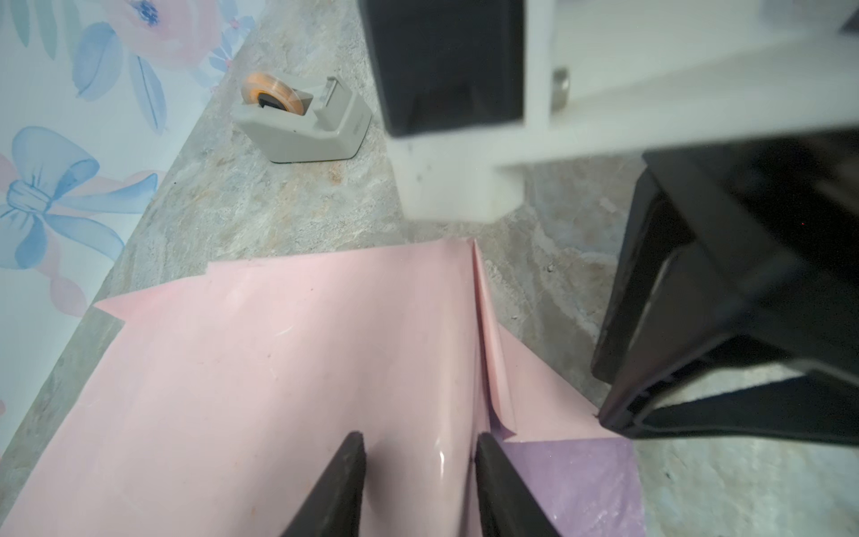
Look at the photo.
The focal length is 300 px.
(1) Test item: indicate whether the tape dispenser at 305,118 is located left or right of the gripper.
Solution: Hmm, left.
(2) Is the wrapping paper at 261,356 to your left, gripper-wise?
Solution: Yep.
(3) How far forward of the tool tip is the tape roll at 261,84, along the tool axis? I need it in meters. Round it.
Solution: Approx. 0.22 meters.
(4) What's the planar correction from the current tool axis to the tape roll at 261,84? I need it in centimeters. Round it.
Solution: To line the gripper up with the tape roll at 261,84 in its own frame, it should move 13 centimeters to the left and 11 centimeters up.
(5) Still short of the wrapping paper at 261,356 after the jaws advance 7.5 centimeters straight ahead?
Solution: Nope.
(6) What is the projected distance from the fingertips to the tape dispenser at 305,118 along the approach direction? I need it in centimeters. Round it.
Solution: That'd be 22 centimeters.
